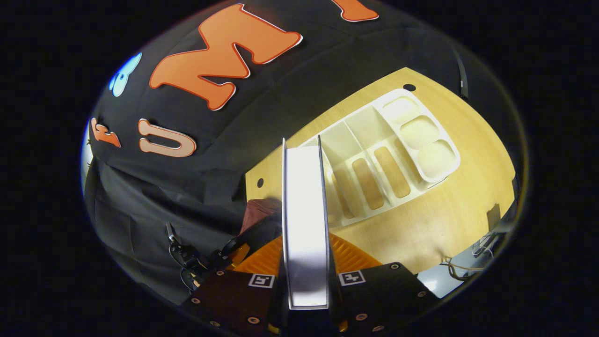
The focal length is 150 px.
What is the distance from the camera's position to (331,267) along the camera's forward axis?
82mm

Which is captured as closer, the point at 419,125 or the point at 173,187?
the point at 419,125

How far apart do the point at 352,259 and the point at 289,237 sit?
0.055m

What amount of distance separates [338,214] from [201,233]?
0.852 metres

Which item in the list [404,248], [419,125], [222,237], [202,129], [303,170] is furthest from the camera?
[222,237]

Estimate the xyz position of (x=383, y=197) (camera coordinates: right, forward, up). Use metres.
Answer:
(0.236, 0.376, -0.081)

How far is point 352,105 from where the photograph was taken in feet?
1.839

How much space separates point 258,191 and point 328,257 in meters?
0.707

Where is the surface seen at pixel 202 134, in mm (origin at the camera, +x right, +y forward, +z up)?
(-371, 463, 164)

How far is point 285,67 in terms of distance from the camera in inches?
12.66

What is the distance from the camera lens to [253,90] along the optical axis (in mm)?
373

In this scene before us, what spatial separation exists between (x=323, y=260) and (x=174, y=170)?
86.6cm

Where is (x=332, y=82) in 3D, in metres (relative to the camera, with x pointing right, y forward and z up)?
(0.111, 0.423, 0.353)

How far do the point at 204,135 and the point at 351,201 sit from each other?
1.934 ft

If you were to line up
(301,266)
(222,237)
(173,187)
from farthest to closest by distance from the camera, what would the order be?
(222,237) > (173,187) > (301,266)

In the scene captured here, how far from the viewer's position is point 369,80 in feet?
1.489

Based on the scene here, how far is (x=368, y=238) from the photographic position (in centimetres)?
37.1

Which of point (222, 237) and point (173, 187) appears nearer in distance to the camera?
point (173, 187)

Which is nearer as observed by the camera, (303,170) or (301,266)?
(301,266)

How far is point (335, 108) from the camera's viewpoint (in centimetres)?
60.9

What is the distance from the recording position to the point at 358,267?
76 millimetres

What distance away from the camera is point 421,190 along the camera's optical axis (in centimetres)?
31.0

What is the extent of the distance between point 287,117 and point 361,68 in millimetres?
362
